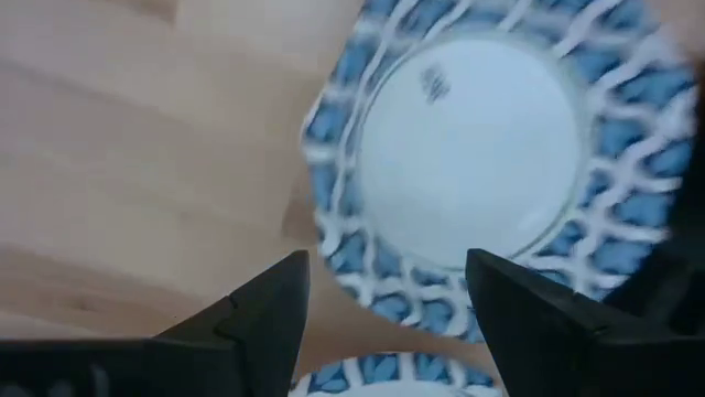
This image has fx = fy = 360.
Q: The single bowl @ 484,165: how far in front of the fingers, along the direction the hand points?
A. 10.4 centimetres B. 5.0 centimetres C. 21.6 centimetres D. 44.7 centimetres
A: A.
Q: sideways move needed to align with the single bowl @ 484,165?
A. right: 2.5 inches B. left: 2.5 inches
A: A.
